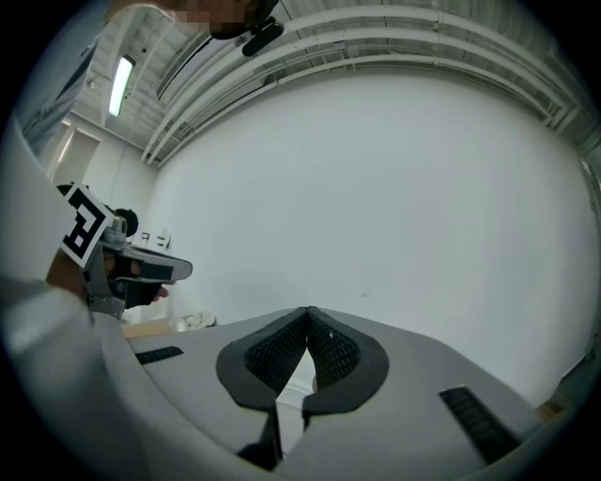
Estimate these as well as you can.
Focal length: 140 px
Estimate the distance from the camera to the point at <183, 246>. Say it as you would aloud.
Eight hundred ninety-eight millimetres
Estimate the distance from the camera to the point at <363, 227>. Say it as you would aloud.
Four hundred fifty-nine millimetres
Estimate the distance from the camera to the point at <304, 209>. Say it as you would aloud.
Five hundred fifty-nine millimetres
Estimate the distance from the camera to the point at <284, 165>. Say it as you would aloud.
Six hundred fifty-one millimetres
